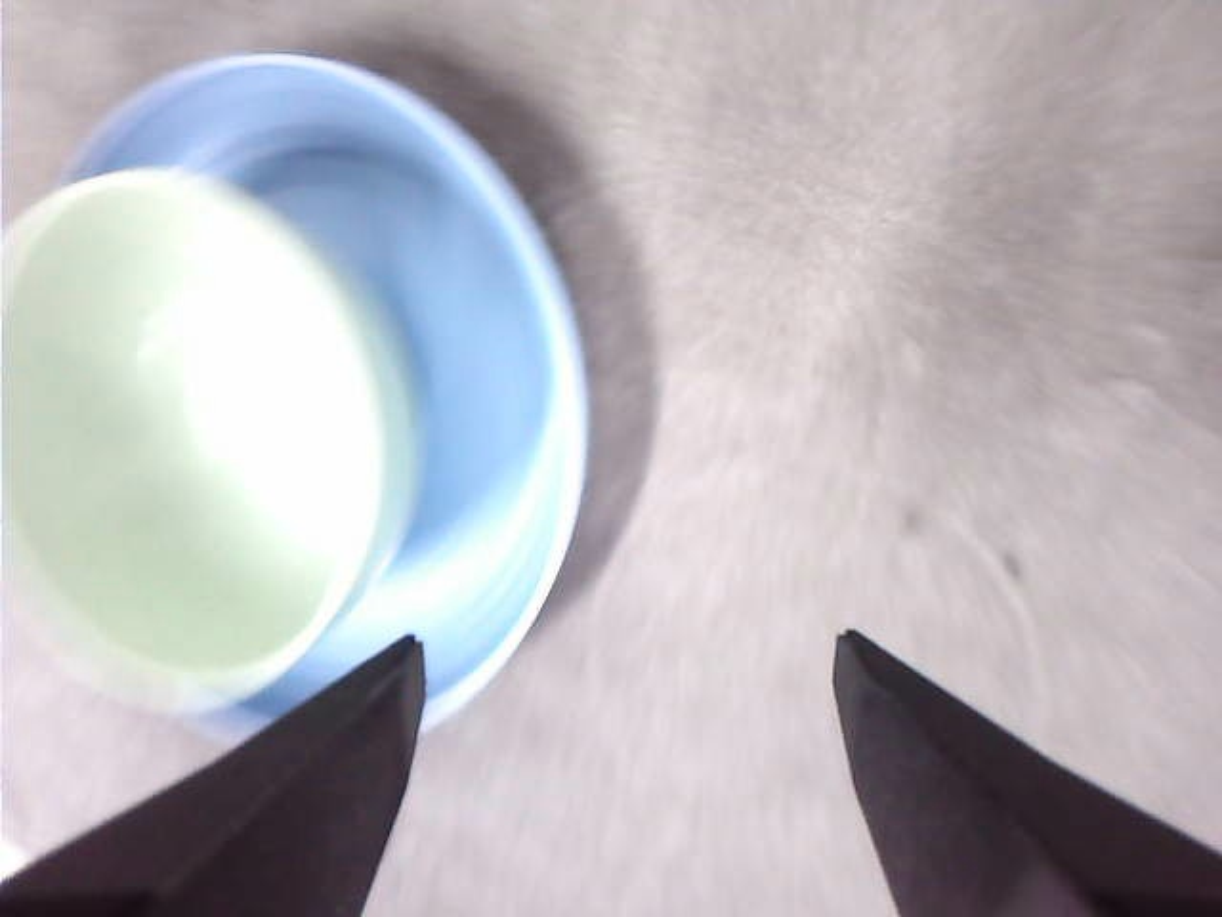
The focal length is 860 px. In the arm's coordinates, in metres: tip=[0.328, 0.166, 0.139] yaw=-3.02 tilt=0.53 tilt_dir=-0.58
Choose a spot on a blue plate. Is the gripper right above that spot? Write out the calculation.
Blue plate: at (396, 195)
Where the gripper would land: (799, 556)
Error right in the image: about -0.115 m
Error up in the image: about 0.100 m
Image right, in the arm's axes = (cos(yaw), sin(yaw)) = (cos(-3.02), sin(-3.02)) = (-0.993, -0.121)
Image up, in the arm's axes = (-sin(yaw), cos(yaw)) = (0.121, -0.993)
Move = error right * image right + error up * image up = -0.115 * (-0.993, -0.121) + 0.100 * (0.121, -0.993) = (0.126, -0.085) m
New position = tip + move = (0.328, 0.166) + (0.126, -0.085) = (0.454, 0.081) m
Length of the move = sqrt(0.126^2 + (-0.085)^2) = 0.152 m
Lined up (within 0.02 m)? 0.152 >= 0.02, so no
